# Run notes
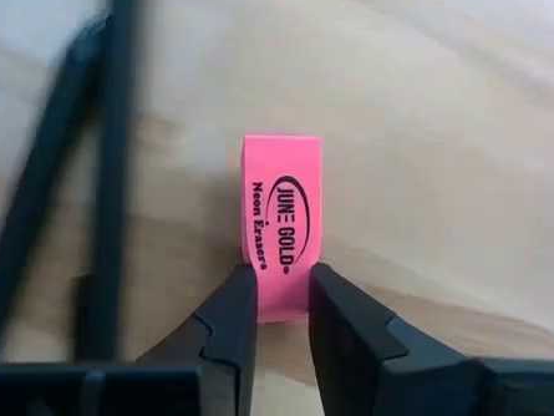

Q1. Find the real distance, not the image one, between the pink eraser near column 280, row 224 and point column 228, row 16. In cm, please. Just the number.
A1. 6.1

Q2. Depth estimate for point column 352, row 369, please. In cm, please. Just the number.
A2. 6.9

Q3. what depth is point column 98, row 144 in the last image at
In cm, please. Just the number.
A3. 10.6

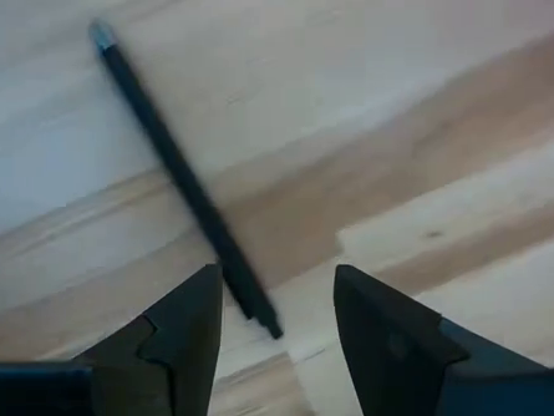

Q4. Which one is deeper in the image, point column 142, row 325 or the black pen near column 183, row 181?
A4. black pen near column 183, row 181

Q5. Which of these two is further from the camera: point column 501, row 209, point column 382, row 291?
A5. point column 501, row 209

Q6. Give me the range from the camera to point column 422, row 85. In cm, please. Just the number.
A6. 17.2

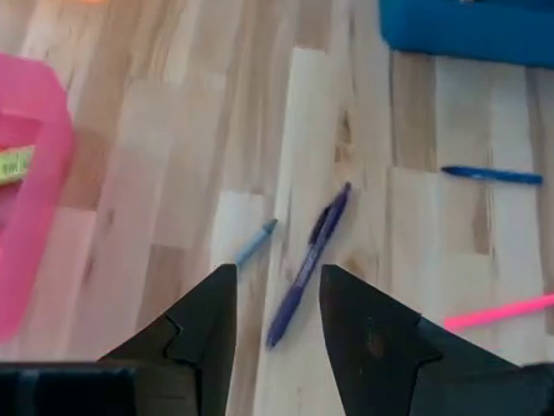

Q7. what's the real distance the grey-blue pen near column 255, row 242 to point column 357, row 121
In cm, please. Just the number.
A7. 14.1

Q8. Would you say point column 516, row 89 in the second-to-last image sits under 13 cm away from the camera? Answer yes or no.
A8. no

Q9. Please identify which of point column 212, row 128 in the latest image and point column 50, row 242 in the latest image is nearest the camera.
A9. point column 50, row 242 in the latest image

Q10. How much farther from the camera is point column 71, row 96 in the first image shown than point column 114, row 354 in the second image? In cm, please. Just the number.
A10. 4.5

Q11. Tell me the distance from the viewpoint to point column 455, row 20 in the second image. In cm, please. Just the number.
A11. 16.9

